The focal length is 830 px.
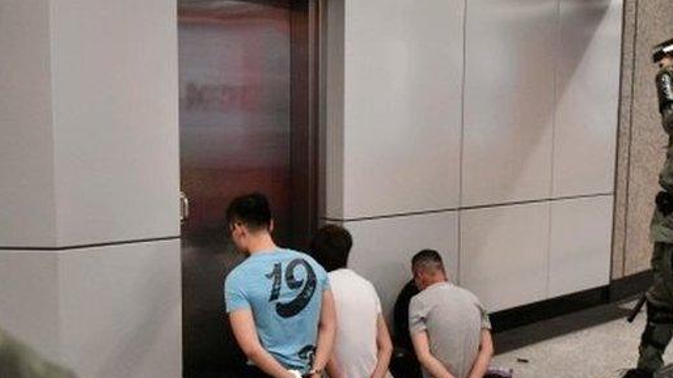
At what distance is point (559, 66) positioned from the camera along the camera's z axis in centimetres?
607

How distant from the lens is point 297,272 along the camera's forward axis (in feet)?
12.4

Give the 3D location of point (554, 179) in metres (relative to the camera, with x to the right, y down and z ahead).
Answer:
(1.63, -0.07, 6.15)

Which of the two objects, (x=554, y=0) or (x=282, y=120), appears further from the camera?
(x=554, y=0)

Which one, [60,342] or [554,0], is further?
[554,0]

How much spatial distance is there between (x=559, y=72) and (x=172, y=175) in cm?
332

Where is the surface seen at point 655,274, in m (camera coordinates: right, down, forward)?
(1.70, 0.45, 4.37)

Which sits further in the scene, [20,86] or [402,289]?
[402,289]

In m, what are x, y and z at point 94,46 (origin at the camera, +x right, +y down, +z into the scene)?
(-1.05, -0.62, 3.63)

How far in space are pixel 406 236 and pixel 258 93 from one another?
1.26 m

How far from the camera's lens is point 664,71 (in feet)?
14.0

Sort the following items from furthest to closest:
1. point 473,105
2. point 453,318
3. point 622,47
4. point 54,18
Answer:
1. point 622,47
2. point 473,105
3. point 453,318
4. point 54,18

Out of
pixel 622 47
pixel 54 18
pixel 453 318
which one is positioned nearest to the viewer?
pixel 54 18

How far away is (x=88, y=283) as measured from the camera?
3.68 meters

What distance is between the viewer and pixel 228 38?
4472 mm

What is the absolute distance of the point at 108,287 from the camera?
12.3 feet

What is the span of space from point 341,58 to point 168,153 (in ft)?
3.95

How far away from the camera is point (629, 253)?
23.0 ft

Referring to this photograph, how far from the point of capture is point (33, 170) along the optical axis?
3533 millimetres

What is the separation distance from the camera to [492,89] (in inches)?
219

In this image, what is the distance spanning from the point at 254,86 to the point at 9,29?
1465 mm

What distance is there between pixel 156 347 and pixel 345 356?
926 millimetres

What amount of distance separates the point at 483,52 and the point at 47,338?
10.8ft
